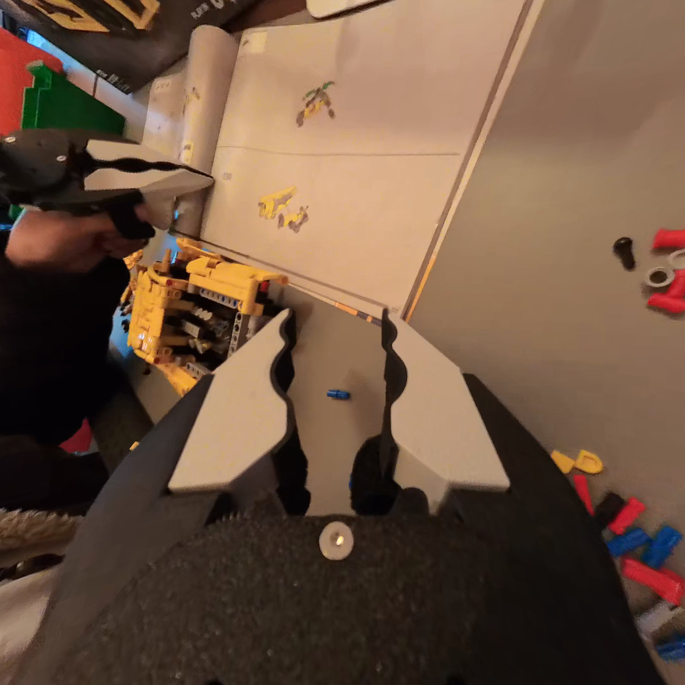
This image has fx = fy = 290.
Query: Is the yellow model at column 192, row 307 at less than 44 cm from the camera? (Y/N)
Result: Y.
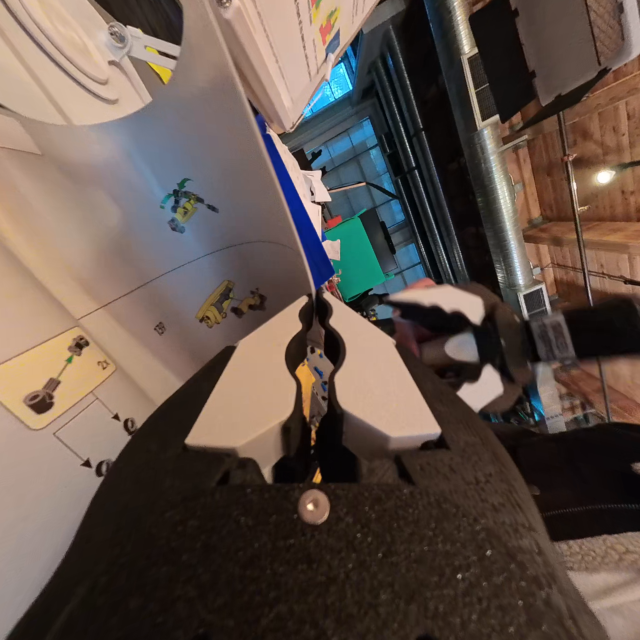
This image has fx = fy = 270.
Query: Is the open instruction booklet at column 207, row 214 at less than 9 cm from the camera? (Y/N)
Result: N.
